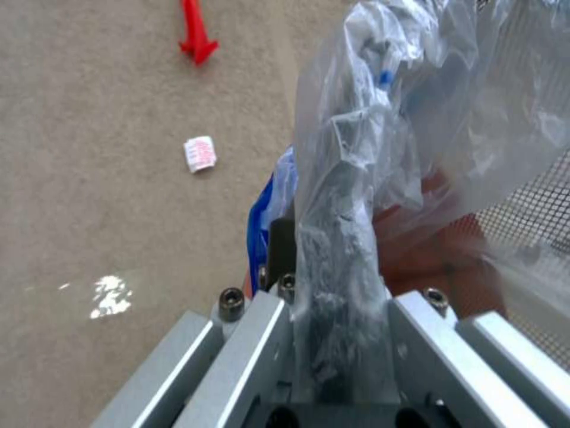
Question: Which of these is closer to the viewer: point (x=461, y=363) or point (x=522, y=197)? Answer in a sentence.
Answer: It's point (x=461, y=363).

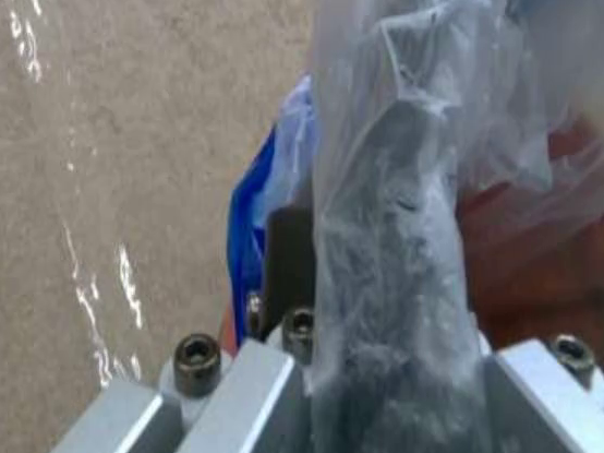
Question: Which of these is closer to the viewer: point (x=3, y=394) or point (x=454, y=313)? Answer in a sentence.
Answer: It's point (x=454, y=313).

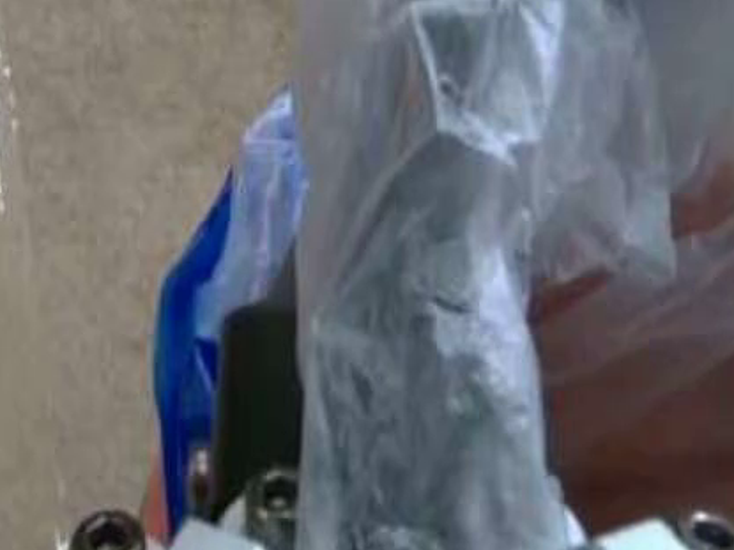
Question: Which of these is closer to the viewer: point (x=34, y=262) or point (x=467, y=124)? Answer in a sentence.
Answer: It's point (x=467, y=124).

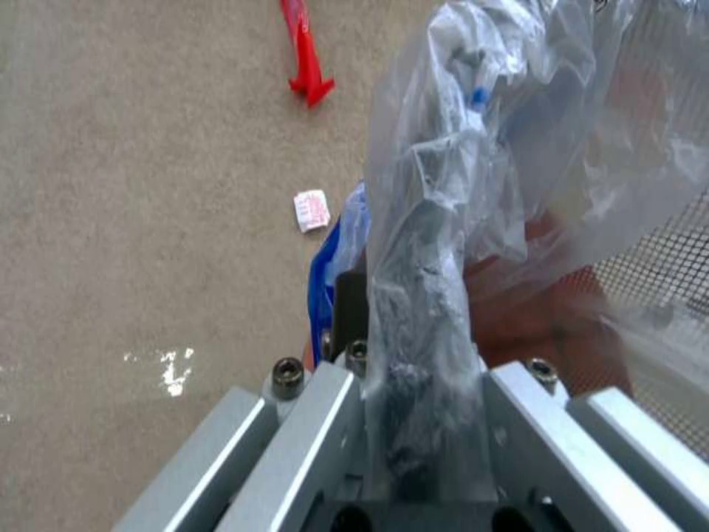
Question: Which of these is closer to the viewer: point (x=453, y=159) or point (x=181, y=330)? Answer in a sentence.
Answer: It's point (x=453, y=159).

